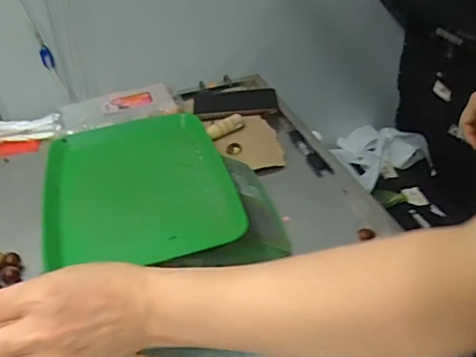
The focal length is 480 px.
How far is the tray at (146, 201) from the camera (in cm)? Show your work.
Edge pixels: (42, 218), (248, 218)
Real size ≈ 26.7 cm
Size in the image = 248 - 42 = 206 px
Distance = focal length * real size / size in the image = 480 * 26.7 / 206 = 62.2 cm
